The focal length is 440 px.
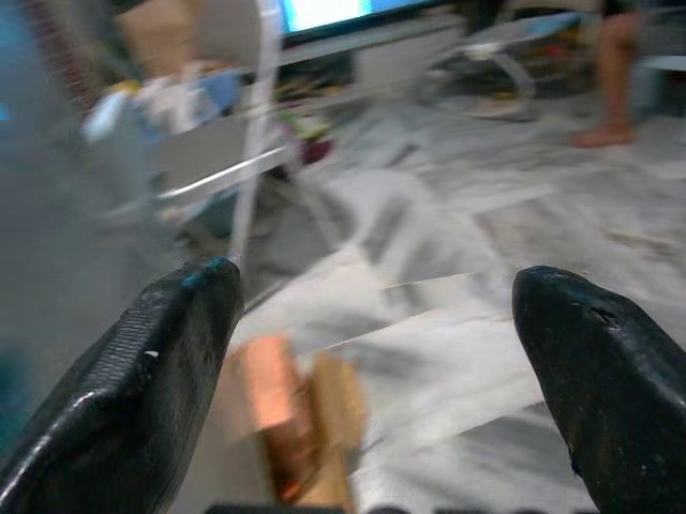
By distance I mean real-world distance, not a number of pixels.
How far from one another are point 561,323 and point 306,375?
3.188 feet

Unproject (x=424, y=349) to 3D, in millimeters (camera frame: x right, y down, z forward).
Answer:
(181, 215, 1014)

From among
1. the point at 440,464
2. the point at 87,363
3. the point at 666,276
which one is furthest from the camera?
the point at 666,276

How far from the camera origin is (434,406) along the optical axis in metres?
0.908

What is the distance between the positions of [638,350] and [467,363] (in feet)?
3.142

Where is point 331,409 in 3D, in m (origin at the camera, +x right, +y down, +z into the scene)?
(-0.030, 0.305, 0.873)

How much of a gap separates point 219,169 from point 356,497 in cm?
74.5

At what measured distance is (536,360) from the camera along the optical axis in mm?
92

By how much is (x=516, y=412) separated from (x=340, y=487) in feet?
1.236

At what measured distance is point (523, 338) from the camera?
99mm

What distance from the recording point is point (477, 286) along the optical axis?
3.736ft

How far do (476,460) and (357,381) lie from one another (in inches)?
11.43

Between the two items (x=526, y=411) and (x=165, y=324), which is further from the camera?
(x=526, y=411)

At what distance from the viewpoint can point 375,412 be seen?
92.0cm

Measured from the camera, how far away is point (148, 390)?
6.0 centimetres

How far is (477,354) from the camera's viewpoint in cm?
98.1

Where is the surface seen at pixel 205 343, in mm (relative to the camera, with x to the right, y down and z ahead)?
(-26, 16, 81)

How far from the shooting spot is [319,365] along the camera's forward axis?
0.948 m

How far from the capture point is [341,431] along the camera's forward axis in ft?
2.778

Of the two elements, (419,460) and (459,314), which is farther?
(459,314)

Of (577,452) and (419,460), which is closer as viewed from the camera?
(577,452)

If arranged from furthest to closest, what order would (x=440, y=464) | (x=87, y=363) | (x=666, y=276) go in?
1. (x=666, y=276)
2. (x=440, y=464)
3. (x=87, y=363)

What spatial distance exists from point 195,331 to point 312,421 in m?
0.847
